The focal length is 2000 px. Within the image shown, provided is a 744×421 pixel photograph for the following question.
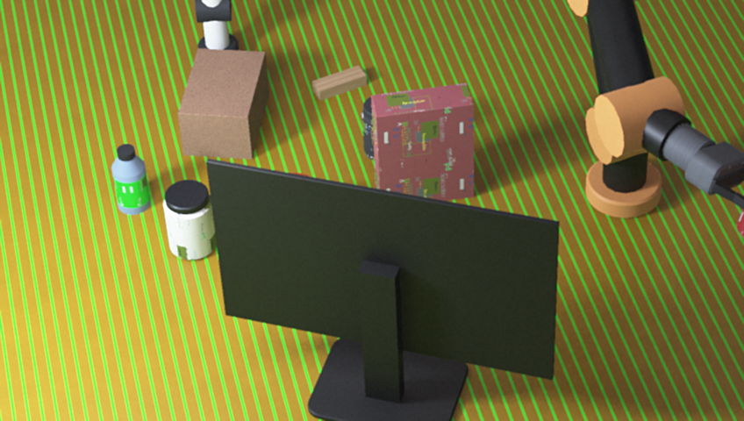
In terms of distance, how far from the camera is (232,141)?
11.328 feet

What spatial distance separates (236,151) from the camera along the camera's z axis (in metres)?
3.467

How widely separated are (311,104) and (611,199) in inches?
23.32

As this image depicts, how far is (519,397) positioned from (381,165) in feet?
1.594

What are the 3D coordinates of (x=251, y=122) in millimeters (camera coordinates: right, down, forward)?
(-208, -152, 3446)

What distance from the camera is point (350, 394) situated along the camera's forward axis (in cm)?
306.0

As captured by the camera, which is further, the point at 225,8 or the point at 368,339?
the point at 225,8

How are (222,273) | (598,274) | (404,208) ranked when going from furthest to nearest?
1. (598,274)
2. (222,273)
3. (404,208)

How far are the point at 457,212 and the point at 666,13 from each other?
111.8 cm

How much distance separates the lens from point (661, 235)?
129.96 inches

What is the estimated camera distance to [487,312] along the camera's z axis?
288.6cm

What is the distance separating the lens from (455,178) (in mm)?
3349

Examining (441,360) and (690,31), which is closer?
(441,360)

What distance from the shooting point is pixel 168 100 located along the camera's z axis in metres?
3.601

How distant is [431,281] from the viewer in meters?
2.878

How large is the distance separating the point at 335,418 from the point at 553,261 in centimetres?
46.4

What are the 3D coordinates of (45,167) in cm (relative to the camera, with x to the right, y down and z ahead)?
(-56.9, -7.4, 348.1)

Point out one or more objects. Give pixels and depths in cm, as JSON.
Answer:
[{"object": "jar", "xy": [189, 219], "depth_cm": 323.1}, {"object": "block", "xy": [339, 82], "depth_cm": 358.5}]
